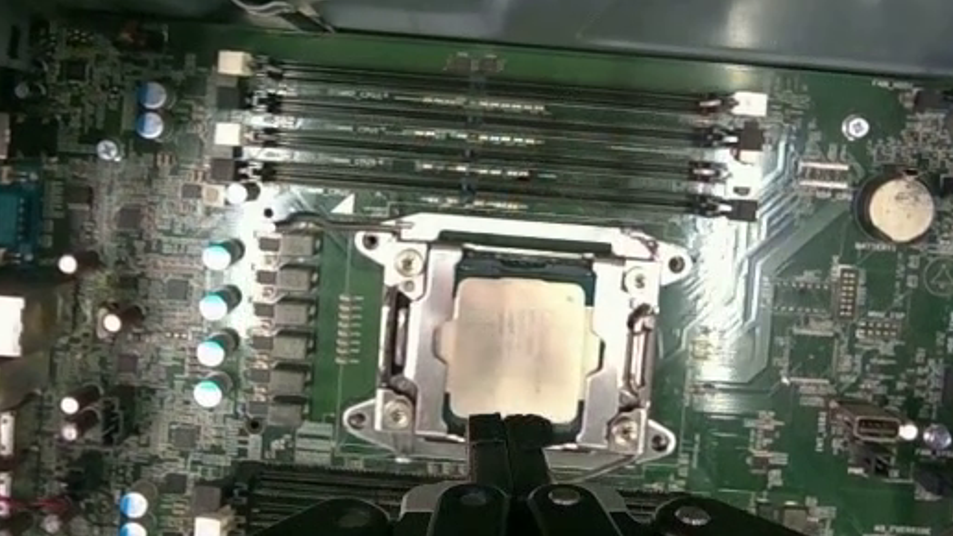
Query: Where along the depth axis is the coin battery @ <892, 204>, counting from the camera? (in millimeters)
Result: Estimated at 220 mm.
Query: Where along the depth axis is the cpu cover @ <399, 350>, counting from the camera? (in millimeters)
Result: Estimated at 221 mm.
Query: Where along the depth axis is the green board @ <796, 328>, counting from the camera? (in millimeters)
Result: Estimated at 227 mm.
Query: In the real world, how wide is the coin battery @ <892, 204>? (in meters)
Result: Just about 0.024 m.
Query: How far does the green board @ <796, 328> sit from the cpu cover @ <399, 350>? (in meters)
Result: Just about 0.123 m.
